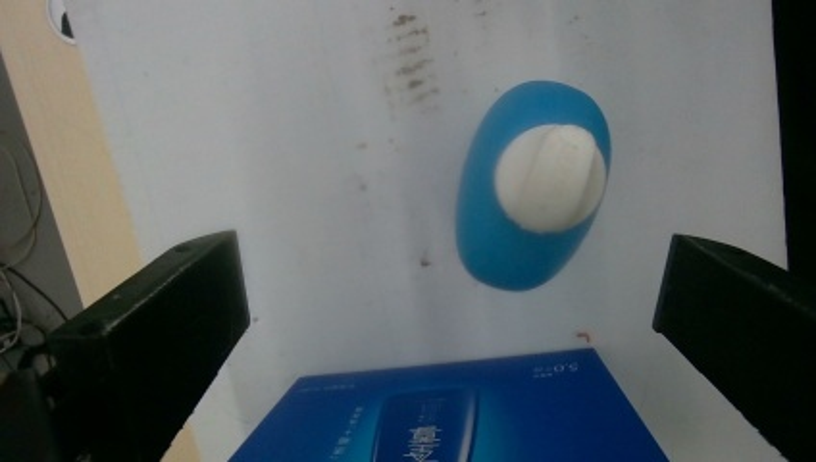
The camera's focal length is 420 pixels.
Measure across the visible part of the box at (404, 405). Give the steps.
Actual size: about 24.2 cm
Endpoints: (278, 405), (630, 405)
Size in the image = 630 - 278 = 352 px
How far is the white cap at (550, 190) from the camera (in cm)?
12.5
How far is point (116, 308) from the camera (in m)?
0.062
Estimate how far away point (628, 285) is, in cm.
31.1
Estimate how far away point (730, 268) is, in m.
0.073
